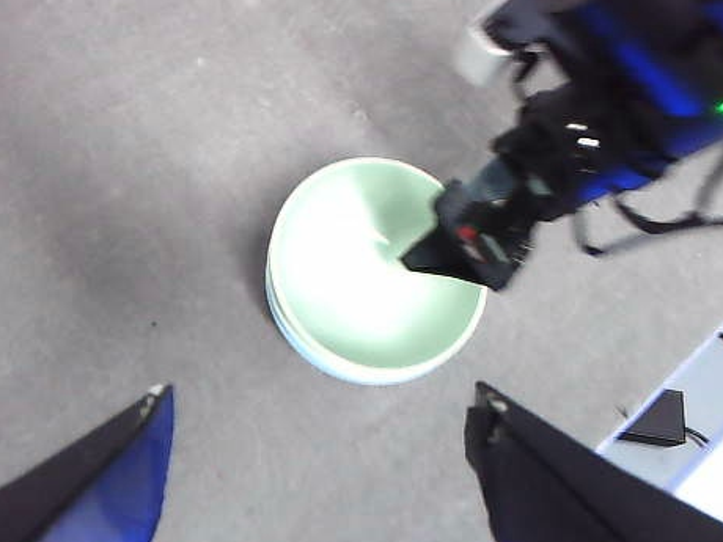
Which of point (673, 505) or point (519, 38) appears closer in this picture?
point (673, 505)

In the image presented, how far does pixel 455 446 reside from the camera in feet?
1.60

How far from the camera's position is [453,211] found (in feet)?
1.26

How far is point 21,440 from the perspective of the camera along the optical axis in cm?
44.2

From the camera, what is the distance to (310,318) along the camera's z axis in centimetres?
48.0

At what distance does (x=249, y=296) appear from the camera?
499 millimetres

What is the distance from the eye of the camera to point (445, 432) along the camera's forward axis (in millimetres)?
489

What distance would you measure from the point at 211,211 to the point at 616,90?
0.31 metres

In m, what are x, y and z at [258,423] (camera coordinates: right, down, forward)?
(-0.068, 0.101, 0.470)

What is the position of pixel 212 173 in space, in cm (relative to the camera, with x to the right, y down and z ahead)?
(-11.2, -7.4, 53.3)

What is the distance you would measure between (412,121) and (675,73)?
0.31 meters

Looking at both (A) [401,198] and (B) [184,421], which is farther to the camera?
(A) [401,198]

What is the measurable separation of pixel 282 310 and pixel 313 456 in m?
0.10

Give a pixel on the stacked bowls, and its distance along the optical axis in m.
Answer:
[352,278], 0.505 m

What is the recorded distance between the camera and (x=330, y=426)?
0.48 metres

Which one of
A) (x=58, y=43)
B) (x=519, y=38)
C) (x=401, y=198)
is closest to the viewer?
(x=519, y=38)

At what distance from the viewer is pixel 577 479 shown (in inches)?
3.72

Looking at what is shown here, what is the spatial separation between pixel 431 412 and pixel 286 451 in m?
0.10
